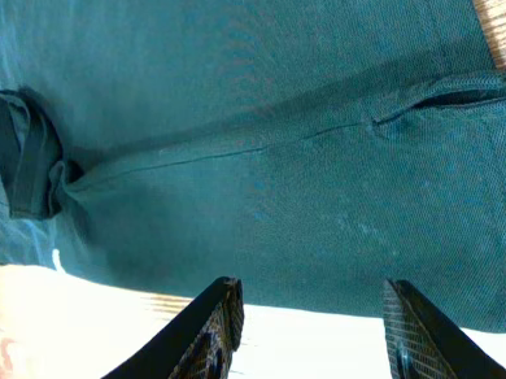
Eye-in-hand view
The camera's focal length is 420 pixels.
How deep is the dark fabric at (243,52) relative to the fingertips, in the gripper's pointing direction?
14.0 centimetres
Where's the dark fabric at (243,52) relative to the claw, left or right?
Left
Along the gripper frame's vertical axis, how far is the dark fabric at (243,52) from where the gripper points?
2.5 centimetres up
